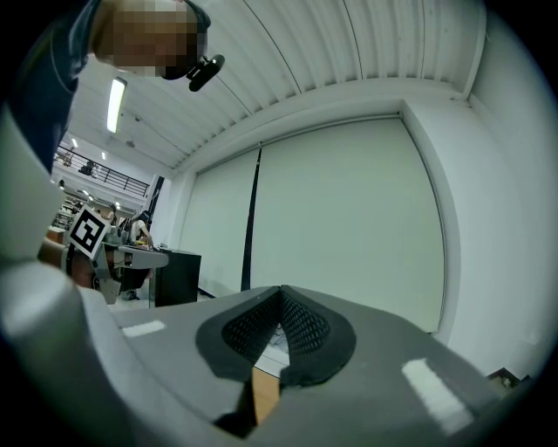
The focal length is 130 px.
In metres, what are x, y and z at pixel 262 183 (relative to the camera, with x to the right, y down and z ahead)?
(-0.197, -0.428, 1.504)

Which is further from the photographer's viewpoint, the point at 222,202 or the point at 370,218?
the point at 222,202

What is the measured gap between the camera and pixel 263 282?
121.6 centimetres

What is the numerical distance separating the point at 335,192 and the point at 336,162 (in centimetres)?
30.4

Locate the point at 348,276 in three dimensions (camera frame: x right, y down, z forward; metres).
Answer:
(0.503, 0.413, 0.852)

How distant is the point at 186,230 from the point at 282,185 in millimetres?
2100

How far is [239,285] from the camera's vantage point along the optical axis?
1.311 metres

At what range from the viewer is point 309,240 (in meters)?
1.074

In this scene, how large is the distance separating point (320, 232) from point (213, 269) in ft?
4.711

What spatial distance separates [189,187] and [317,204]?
2682mm

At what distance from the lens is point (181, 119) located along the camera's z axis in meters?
1.470

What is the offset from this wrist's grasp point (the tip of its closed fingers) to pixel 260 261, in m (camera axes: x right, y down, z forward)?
(-0.190, 0.369, 1.182)

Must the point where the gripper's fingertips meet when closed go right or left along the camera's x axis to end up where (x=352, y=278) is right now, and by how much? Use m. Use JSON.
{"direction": "right", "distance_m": 0.537}

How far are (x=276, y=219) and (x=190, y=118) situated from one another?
6.845 feet

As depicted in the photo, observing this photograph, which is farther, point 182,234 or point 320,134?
point 182,234

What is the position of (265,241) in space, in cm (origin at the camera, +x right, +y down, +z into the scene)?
(-14.3, 21.6, 130.9)

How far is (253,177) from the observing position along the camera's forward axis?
1.598m

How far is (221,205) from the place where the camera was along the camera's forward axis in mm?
1789

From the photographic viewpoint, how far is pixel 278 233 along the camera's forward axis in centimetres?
124.7

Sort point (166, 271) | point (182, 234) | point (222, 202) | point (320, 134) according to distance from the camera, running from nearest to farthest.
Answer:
point (166, 271) → point (320, 134) → point (222, 202) → point (182, 234)

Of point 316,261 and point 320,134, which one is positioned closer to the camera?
point 316,261

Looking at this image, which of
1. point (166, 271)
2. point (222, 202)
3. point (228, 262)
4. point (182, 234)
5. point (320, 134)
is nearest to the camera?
point (166, 271)

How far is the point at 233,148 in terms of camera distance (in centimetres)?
182.5

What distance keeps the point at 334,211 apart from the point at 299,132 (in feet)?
3.499

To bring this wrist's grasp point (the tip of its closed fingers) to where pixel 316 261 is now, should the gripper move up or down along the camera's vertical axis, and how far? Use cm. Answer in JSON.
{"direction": "down", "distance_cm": 28.1}

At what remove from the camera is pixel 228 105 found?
4.422 feet

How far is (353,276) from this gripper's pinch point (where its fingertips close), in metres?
0.971
